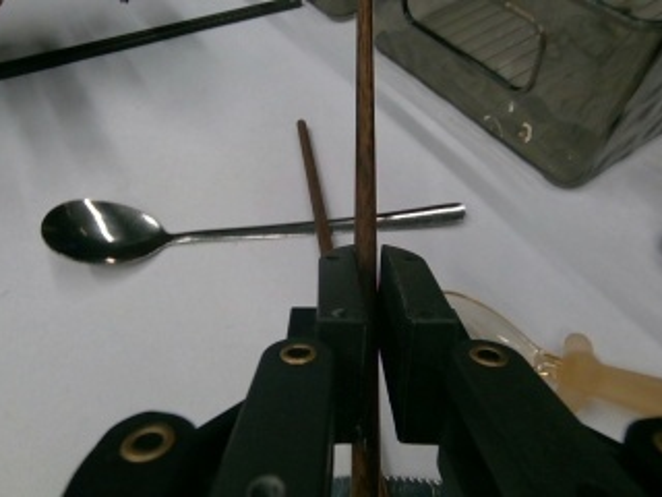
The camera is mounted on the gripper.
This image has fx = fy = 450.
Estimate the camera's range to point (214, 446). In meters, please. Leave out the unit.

0.060

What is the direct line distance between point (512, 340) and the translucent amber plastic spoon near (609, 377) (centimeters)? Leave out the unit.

3.1

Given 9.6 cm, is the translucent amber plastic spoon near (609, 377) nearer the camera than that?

no

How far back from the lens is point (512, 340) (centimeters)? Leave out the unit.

16.2

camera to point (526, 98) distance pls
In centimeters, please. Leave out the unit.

18.8

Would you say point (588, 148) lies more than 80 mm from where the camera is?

yes

